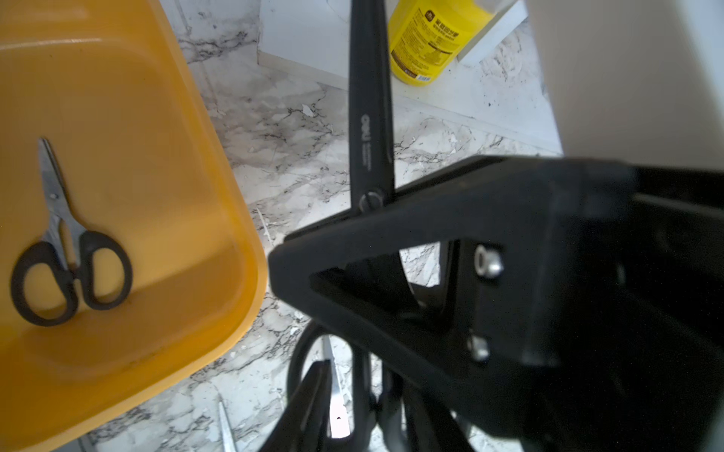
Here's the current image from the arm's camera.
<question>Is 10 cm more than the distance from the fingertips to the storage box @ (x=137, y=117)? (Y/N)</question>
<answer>N</answer>
